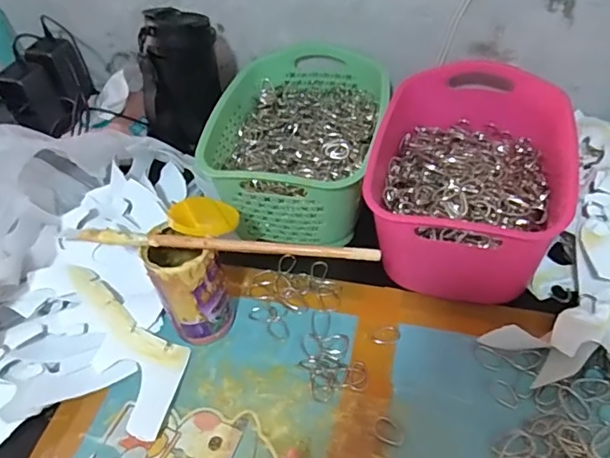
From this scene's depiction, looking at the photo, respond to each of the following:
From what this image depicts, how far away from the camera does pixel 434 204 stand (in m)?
0.540

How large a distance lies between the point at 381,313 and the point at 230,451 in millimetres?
198

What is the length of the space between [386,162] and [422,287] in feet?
0.482

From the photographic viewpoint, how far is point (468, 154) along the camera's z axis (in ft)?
1.916

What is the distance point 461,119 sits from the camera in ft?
2.147

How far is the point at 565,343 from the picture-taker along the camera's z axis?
44.1 cm

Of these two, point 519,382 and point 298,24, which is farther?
point 298,24

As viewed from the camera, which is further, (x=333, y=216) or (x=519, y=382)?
(x=333, y=216)

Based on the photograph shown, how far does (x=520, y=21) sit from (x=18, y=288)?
630mm

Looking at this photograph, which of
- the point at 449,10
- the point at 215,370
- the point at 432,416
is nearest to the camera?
the point at 432,416

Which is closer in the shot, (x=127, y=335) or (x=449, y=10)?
(x=127, y=335)

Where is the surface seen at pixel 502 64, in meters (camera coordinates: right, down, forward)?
(0.233, -0.194, 0.613)

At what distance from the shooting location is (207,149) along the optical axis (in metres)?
0.578

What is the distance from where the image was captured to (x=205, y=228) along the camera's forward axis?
1.531 ft

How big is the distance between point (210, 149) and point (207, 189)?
0.095m

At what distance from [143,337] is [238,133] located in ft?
0.906

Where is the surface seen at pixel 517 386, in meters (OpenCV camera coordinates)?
(0.194, 0.143, 0.473)

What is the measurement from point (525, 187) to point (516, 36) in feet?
0.616

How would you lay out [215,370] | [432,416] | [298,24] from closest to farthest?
[432,416]
[215,370]
[298,24]

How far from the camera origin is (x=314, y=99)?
2.268ft

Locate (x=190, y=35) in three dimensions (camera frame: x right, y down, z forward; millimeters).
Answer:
(-134, -226, 604)

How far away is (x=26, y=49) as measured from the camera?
749 millimetres

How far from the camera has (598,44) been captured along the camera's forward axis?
597 millimetres
